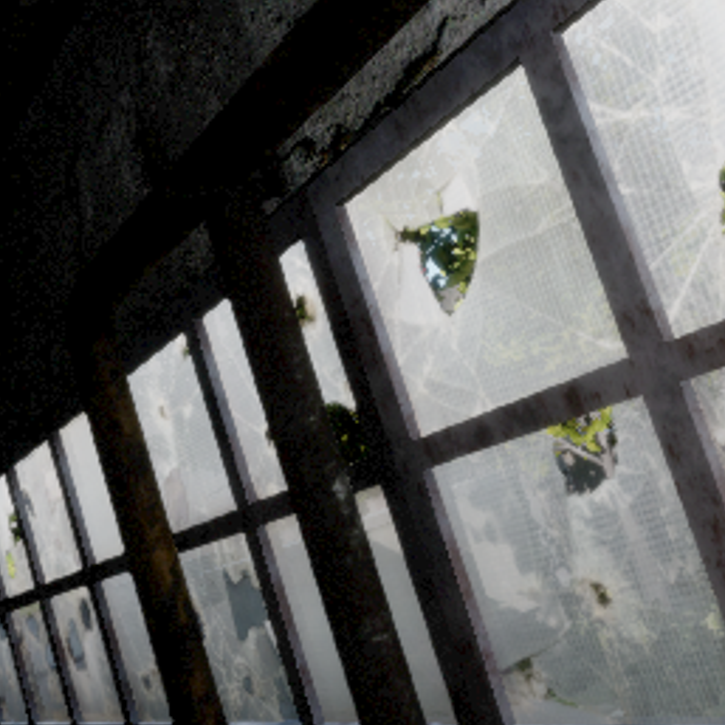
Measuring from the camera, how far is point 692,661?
12333 mm

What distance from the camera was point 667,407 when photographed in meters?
2.69

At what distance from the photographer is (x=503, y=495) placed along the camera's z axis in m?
16.1

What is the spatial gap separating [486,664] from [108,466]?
1834mm

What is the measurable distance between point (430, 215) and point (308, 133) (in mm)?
4593

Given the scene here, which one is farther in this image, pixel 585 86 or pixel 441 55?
pixel 441 55

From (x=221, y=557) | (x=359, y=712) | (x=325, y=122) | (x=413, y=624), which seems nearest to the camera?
(x=359, y=712)

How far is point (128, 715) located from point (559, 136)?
565 centimetres

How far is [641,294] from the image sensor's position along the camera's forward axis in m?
2.70

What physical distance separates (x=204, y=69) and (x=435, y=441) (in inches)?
85.8

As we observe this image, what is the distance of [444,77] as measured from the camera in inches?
126

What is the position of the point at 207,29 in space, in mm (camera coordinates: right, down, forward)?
(-717, -1575, 4321)

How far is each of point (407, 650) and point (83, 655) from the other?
17.5 ft

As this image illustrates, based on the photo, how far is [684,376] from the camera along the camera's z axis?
8.62 ft

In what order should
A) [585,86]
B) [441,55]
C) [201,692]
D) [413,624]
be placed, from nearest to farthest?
[201,692], [585,86], [441,55], [413,624]

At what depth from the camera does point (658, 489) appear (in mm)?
18509

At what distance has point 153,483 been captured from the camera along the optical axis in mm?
2531

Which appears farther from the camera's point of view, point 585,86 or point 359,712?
point 585,86

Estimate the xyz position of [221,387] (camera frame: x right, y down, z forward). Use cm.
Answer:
(-74, 13, 498)

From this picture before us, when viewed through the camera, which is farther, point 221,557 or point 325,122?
point 221,557

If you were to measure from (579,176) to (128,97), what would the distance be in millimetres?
3123

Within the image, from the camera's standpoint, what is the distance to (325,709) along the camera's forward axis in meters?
4.75

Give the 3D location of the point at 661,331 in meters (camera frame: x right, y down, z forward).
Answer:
(0.91, -0.09, 2.67)
